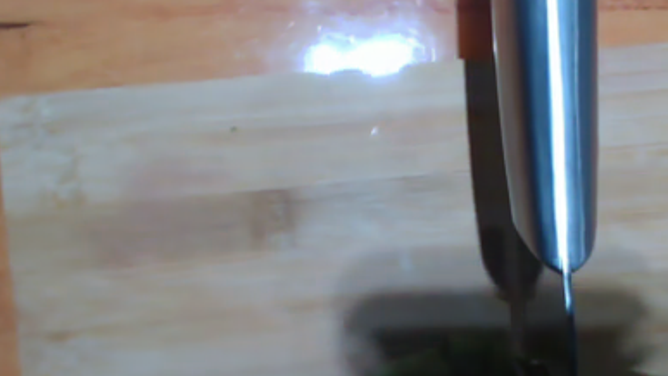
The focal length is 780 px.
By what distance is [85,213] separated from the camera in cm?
25.5

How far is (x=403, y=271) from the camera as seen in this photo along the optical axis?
0.819 ft

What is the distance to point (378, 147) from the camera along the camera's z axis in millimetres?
251

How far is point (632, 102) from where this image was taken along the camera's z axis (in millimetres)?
248

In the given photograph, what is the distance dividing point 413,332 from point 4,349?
137mm

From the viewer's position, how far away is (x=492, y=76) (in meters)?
0.251

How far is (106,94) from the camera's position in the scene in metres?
0.255

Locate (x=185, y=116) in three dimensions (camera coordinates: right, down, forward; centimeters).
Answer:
(-4.7, -2.3, 25.4)

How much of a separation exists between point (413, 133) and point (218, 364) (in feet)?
0.316

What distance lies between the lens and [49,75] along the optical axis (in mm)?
274

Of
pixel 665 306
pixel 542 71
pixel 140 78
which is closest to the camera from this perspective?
pixel 542 71

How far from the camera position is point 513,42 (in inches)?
6.81

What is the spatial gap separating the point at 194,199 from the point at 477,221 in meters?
0.091

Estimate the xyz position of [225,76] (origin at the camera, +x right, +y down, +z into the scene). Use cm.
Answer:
(-3.7, -3.8, 27.0)

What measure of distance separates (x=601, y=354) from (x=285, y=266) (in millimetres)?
106

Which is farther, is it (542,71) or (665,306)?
(665,306)

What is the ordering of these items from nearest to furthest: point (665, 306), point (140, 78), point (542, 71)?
point (542, 71) < point (665, 306) < point (140, 78)

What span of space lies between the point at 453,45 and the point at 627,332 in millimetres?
112

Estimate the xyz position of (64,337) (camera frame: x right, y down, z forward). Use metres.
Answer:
(-0.084, 0.047, 0.255)

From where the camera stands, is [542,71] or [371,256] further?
[371,256]

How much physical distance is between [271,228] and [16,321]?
0.306 feet

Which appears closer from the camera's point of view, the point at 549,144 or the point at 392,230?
the point at 549,144

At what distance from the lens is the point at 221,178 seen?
0.253 m
